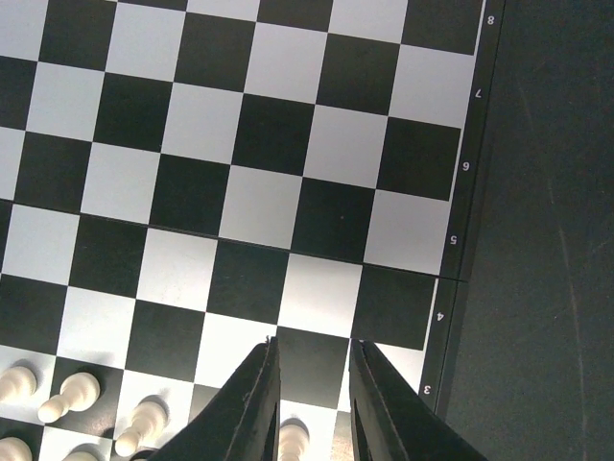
Input: Up or down from the gripper's aim in the wrist cam: how far to the pawn at (80, 391)? Answer in a sentence.
Output: Jog 5.6 centimeters down.
Input: In the left-right direction, how far is the pawn at (80, 391) from the fingers? Reply in plain English.
Output: 9.7 centimeters to the left to line up with the pawn at (80, 391).
Input: What is the forward (approach-axis) distance from the jaw tips to the pawn at (80, 391)? Tell me briefly.
Output: Approx. 3.7 centimeters.
